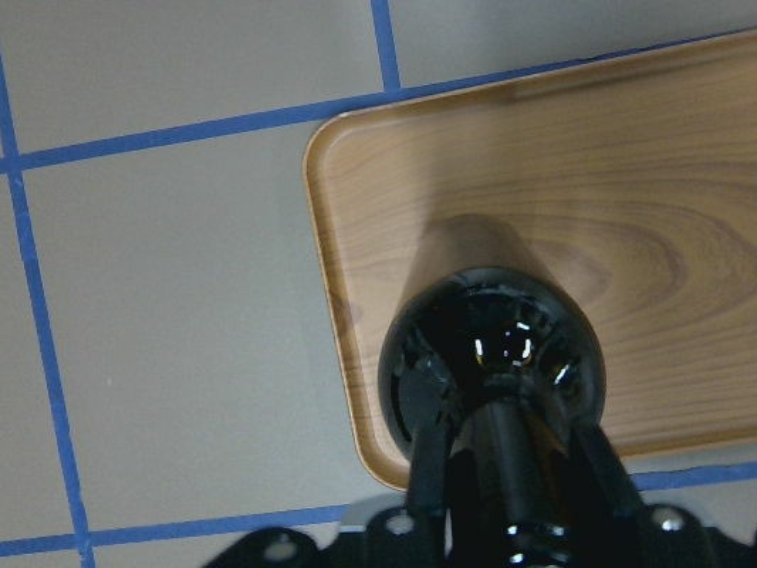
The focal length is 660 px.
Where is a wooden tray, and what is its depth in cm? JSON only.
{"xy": [689, 183], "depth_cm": 37.0}
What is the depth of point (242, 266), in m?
0.395
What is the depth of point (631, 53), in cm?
37.1
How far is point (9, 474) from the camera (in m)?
0.414
